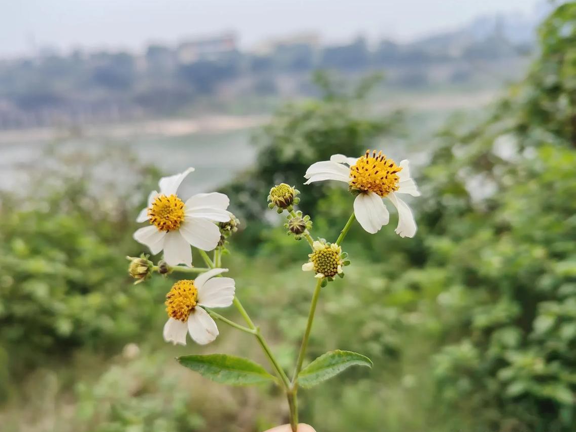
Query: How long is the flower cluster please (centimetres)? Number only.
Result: 7.0
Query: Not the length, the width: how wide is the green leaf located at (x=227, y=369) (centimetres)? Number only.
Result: 0.7
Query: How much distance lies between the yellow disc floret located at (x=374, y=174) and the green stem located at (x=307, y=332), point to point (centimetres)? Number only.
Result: 4.1
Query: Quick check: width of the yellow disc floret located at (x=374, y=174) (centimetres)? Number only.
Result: 1.2
